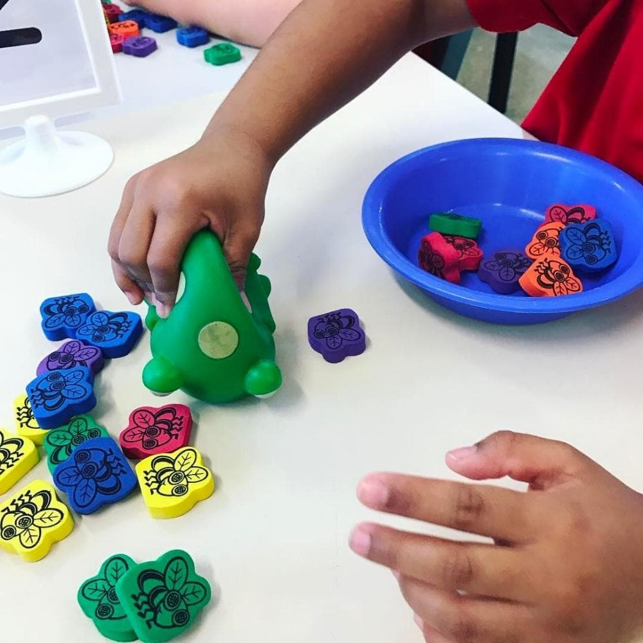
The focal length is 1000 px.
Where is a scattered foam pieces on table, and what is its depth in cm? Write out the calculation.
Pixel: (95, 476)
Edge pixels: (62, 490), (126, 461)
Apparent size = sqrt((126 - 62)**2 + (490 - 461)**2) = 70 px
Physical size ~ 3.1 cm
Depth = focal length * physical size / apparent size = 1000 * 3.1 / 70 = 44.3 cm
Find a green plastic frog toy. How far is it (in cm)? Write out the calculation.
Pixel: (213, 332)
Edge pixels: (212, 402), (217, 239)
Apparent size = sqrt((217 - 212)**2 + (402 - 239)**2) = 163 px
Physical size ~ 7.5 cm
Depth = focal length * physical size / apparent size = 1000 * 7.5 / 163 = 46.0 cm
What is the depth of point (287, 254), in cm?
56.4
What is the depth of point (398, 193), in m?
0.57
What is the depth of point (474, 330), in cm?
51.0
